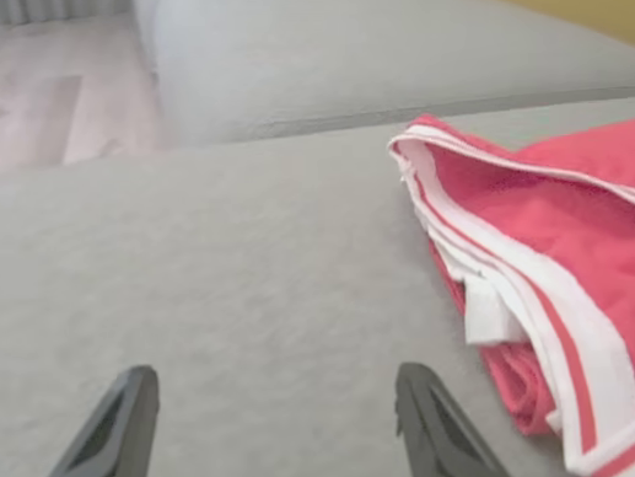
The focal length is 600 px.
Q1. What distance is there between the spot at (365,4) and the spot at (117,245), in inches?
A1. 29 in

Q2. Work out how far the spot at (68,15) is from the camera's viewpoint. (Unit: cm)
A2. 332 cm

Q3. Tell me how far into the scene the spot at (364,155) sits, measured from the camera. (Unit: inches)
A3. 14 in

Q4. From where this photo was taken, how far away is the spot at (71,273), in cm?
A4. 25 cm

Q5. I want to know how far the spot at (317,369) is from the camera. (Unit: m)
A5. 0.19 m

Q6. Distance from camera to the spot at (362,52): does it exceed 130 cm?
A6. No

